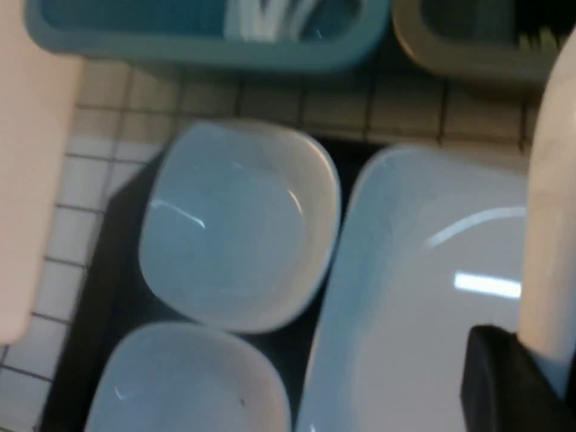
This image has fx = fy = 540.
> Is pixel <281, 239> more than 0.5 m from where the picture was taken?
no
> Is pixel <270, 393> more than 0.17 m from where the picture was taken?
yes
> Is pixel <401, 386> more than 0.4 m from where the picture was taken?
no
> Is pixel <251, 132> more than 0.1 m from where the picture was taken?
yes
